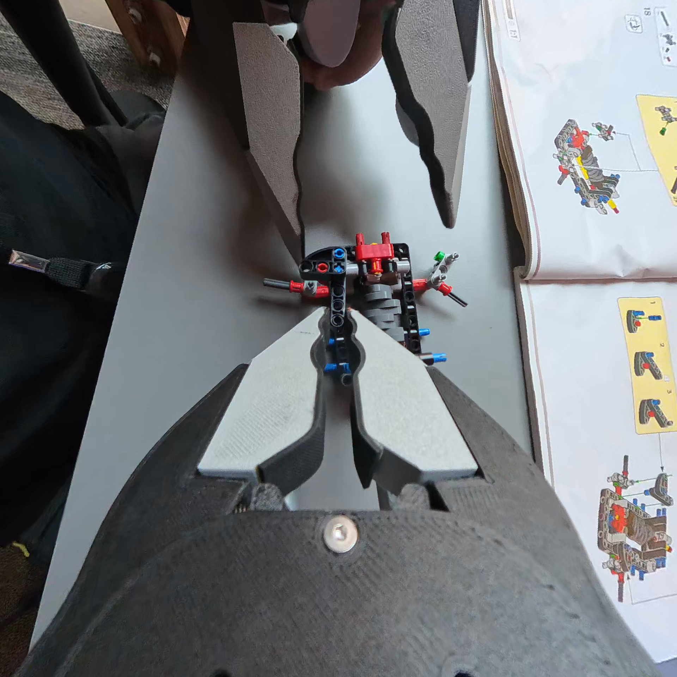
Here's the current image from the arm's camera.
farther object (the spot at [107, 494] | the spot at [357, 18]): The spot at [107, 494]
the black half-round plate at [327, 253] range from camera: 14.7 centimetres
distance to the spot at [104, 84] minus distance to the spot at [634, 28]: 60.1 centimetres
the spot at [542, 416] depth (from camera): 19.5 centimetres
